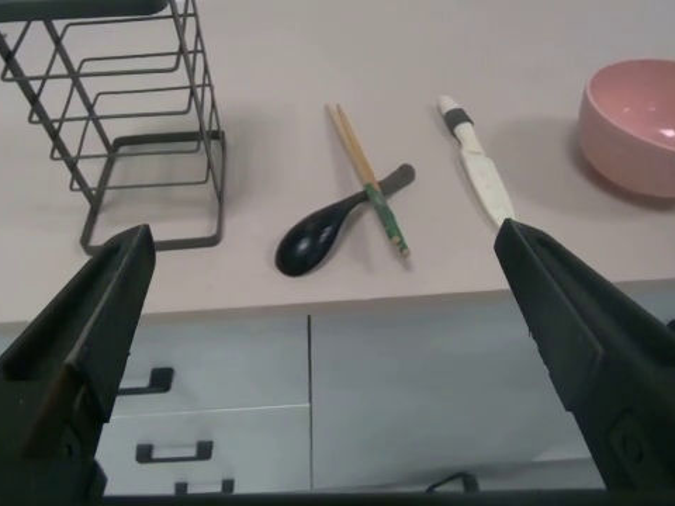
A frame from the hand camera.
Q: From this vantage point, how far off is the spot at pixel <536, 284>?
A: 4.4 inches
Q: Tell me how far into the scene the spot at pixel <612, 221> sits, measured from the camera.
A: 16.1 inches
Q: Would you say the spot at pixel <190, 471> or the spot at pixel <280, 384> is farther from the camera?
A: the spot at pixel <190, 471>
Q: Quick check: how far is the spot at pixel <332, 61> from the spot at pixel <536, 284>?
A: 21.0 inches
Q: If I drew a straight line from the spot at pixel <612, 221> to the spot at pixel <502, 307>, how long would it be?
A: 4.8 inches
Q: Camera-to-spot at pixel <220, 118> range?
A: 18.9 inches
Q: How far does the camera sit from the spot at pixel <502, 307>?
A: 15.2 inches
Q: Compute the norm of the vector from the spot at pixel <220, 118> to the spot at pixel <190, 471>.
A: 22.2 inches
